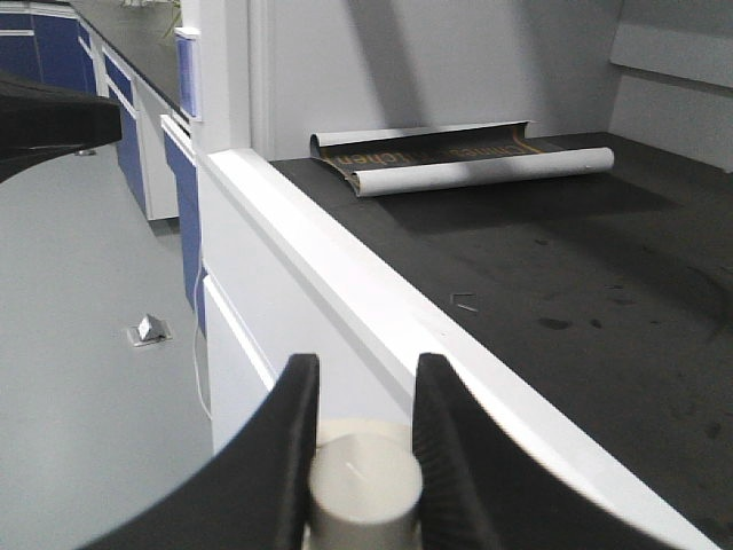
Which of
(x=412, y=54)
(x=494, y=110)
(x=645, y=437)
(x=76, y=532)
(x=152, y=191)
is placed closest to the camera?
(x=645, y=437)

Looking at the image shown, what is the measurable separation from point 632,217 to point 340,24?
1.533ft

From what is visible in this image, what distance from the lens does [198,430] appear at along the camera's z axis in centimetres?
147.2

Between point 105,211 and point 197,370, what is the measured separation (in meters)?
1.328

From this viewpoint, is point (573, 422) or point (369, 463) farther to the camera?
point (573, 422)

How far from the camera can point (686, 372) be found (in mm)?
447

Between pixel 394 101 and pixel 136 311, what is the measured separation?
1.422 meters

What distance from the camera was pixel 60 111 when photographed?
0.280 m

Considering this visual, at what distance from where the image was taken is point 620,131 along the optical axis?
3.634 feet

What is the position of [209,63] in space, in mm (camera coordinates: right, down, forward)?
(-202, -245, 720)

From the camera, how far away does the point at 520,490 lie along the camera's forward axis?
73mm

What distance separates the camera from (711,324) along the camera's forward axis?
517 millimetres

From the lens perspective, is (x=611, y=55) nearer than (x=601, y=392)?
No

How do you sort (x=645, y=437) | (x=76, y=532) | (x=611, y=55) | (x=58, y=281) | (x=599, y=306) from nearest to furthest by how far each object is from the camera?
(x=645, y=437) < (x=599, y=306) < (x=611, y=55) < (x=76, y=532) < (x=58, y=281)

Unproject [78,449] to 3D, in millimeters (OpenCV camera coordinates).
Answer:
(-707, 474, 1390)

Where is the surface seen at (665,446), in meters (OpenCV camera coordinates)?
(0.195, 0.124, 0.373)

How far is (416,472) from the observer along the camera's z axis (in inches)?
3.80

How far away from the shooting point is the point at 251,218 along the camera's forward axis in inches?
26.26

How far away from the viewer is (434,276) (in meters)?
0.557

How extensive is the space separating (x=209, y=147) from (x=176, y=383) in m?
1.055

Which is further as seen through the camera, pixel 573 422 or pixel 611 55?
pixel 611 55

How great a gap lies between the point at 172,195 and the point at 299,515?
246.2cm

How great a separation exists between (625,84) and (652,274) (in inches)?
24.13
